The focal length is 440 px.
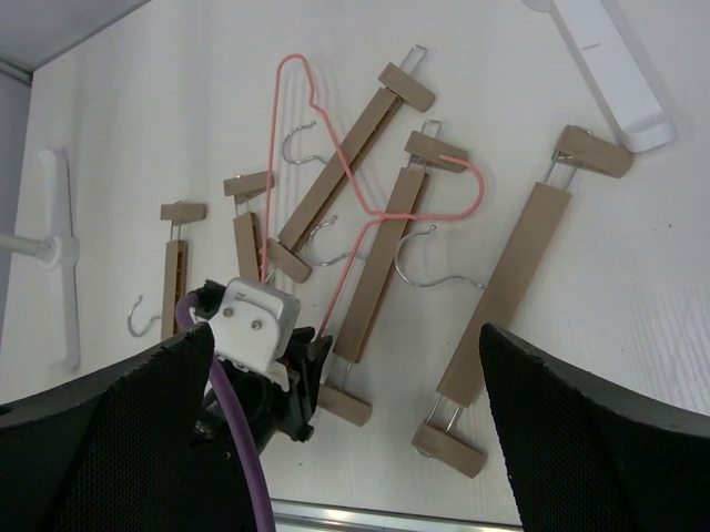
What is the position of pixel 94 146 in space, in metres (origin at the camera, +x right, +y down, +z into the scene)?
(-0.414, -0.196, 0.685)

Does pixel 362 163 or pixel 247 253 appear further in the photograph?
pixel 247 253

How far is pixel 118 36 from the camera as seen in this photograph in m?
0.707

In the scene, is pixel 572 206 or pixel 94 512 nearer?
pixel 94 512

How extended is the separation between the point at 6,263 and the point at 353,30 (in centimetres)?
73.0

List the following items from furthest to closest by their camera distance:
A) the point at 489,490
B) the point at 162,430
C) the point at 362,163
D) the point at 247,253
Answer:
the point at 247,253
the point at 362,163
the point at 489,490
the point at 162,430

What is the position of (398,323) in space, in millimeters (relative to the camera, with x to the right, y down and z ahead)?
(40, 48, 397)

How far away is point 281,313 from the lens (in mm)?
250

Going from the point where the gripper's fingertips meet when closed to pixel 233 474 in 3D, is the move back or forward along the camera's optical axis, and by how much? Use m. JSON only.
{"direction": "forward", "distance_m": 0.060}

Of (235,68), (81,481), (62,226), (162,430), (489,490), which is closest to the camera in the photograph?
(81,481)

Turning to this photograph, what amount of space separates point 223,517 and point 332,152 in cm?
35.8

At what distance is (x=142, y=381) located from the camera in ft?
0.327

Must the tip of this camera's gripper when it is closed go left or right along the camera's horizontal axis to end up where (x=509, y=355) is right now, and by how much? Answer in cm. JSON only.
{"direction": "right", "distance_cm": 4.7}

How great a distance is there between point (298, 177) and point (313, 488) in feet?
1.039

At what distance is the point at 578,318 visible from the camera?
330 mm

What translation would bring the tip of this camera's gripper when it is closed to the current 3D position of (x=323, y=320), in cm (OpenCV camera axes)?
(-2.8, 3.0, 28.3)

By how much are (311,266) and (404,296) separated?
0.108m

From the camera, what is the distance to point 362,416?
387 millimetres

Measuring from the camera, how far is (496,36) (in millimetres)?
399

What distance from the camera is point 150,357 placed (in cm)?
10.8

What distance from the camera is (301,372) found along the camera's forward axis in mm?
305

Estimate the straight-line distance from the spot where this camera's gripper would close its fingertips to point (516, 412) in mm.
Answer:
60

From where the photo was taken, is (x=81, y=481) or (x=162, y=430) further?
(x=162, y=430)

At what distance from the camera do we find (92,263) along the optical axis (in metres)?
0.635

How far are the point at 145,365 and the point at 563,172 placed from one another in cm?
34.6

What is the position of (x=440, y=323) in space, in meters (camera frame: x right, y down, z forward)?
(0.075, 0.046, 0.379)

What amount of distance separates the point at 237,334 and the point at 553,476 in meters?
0.193
